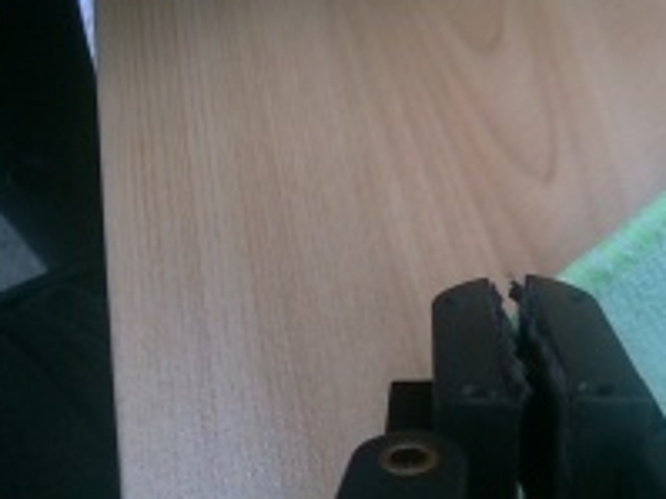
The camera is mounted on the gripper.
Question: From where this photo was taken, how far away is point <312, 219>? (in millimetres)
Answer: About 165 millimetres.

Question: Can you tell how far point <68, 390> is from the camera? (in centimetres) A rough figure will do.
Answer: The camera is 17 centimetres from point <68, 390>.

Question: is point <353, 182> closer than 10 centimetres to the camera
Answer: no

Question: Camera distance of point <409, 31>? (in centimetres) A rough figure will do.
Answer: 18 centimetres, roughly.

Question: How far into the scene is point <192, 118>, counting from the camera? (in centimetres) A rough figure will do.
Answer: About 19 centimetres from the camera.

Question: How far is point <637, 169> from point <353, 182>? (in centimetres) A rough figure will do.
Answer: Straight line: 6 centimetres.

